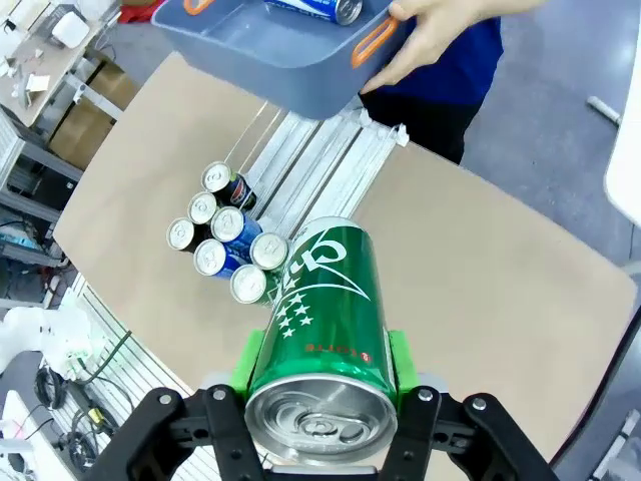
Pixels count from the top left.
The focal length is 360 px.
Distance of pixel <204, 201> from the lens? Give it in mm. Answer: Roughly 540 millimeters.
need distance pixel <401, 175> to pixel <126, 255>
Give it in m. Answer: Roughly 0.578 meters.
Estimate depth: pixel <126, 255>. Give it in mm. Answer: Roughly 708 millimeters.
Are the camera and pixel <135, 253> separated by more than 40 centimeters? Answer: Yes.
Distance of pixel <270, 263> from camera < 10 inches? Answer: No.
